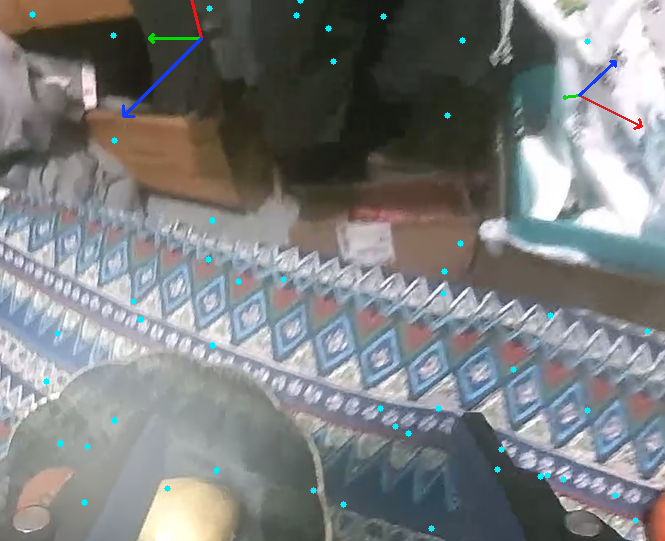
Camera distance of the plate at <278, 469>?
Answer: 28.9cm
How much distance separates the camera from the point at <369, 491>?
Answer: 29.4cm
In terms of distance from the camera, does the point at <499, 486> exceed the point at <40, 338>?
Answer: no
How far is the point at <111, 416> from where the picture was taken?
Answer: 35.7cm
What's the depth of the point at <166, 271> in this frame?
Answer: 41.8cm
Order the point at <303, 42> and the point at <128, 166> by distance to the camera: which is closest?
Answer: the point at <303, 42>
